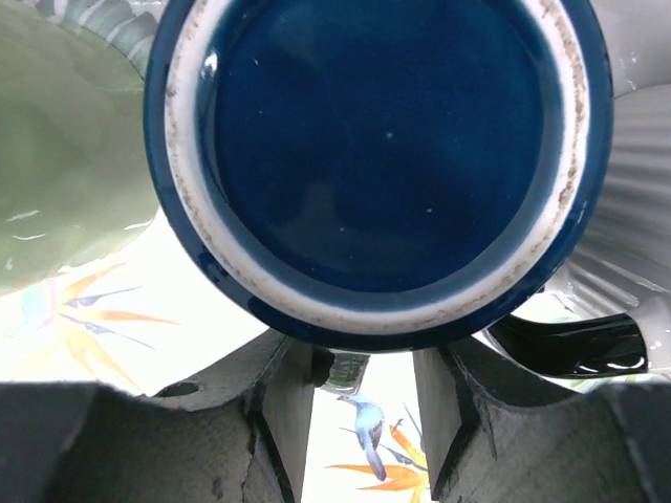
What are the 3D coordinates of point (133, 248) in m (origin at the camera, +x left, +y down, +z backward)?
(0.076, -0.001, -0.177)

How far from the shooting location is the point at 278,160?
0.252 feet

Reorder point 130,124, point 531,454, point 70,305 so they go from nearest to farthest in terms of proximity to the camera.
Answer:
point 531,454
point 130,124
point 70,305

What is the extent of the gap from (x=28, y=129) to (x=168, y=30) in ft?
0.19

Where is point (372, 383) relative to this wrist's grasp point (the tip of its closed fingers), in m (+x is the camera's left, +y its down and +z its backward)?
(-0.005, 0.035, -0.031)

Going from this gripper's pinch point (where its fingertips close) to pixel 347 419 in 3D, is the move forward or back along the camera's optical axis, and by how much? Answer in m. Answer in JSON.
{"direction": "forward", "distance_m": 0.036}

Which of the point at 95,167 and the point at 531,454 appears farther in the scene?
the point at 95,167

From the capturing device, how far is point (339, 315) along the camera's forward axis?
0.257 ft

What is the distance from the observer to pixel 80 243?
0.14m

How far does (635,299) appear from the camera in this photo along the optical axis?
3.75 inches

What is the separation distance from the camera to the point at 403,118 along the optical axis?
73mm

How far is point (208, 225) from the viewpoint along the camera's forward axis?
77mm

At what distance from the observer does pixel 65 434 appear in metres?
0.03

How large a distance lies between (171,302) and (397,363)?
91 millimetres

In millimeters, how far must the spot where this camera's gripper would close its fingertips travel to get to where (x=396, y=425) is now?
66

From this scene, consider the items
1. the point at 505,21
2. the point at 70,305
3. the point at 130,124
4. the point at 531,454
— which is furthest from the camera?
the point at 70,305

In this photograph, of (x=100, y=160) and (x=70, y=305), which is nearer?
(x=100, y=160)

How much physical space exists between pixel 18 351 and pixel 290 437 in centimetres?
15.8

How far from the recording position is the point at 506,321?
109 millimetres

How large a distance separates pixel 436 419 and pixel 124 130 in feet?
0.40

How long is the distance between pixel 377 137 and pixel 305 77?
15 mm

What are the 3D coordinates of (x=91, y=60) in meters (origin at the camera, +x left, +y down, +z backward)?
(0.075, -0.059, -0.145)

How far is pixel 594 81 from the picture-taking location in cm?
6.6

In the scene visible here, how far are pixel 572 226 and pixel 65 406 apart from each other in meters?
0.07

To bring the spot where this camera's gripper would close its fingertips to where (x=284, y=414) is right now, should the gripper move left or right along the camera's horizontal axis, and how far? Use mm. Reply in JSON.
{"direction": "left", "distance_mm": 19}

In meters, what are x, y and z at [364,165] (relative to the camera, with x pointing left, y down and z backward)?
(-0.005, -0.014, -0.076)

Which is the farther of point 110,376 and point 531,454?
point 110,376
